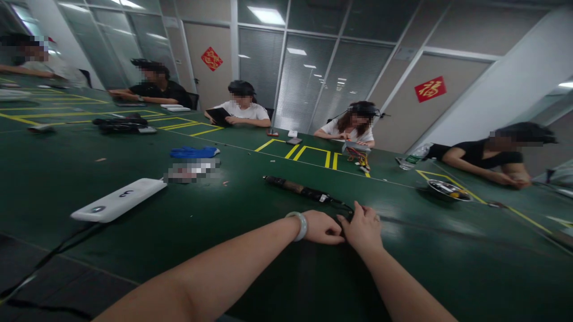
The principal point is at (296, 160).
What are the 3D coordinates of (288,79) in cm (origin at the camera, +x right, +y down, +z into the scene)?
(-15.2, -213.7, 274.8)

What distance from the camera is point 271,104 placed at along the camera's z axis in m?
5.85

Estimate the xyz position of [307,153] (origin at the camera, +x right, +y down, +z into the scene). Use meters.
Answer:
(0.065, -0.055, 0.827)

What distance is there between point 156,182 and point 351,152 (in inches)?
33.69

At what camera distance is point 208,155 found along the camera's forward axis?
0.60m

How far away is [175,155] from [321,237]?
67.1cm

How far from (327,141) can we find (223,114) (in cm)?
88.3

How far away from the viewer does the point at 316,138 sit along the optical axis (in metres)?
1.16

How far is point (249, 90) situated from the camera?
1.18m

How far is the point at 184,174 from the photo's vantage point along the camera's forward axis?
18.81 inches

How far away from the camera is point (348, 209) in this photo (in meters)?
0.44

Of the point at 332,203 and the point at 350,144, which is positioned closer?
the point at 332,203

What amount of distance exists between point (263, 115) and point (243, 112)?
0.686ft

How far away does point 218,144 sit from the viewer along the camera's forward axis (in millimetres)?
749

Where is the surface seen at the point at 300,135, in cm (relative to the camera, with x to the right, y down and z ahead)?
(3.0, -26.5, 113.3)

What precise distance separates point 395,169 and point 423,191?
27.7 cm

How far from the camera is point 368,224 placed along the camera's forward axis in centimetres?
34.3

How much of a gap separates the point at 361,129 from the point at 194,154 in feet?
4.05

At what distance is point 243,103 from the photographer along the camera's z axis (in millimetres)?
1207
